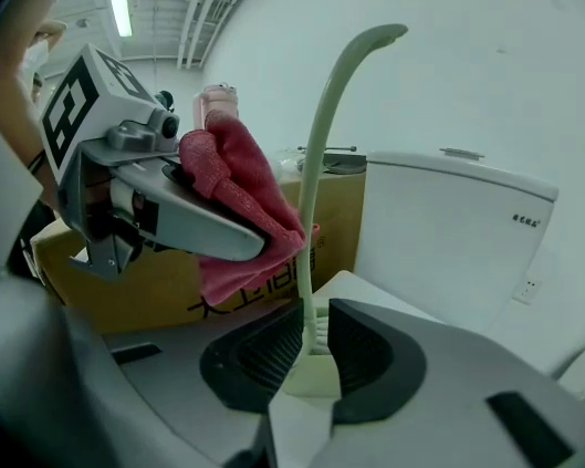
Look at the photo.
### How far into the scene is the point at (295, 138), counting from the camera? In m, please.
about 0.79 m

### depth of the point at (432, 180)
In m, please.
about 0.21 m

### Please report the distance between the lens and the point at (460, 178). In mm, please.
about 176 mm

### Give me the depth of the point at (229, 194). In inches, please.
about 4 in

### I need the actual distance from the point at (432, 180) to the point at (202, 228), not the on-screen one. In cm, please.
about 32 cm

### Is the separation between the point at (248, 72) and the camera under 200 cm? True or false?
true

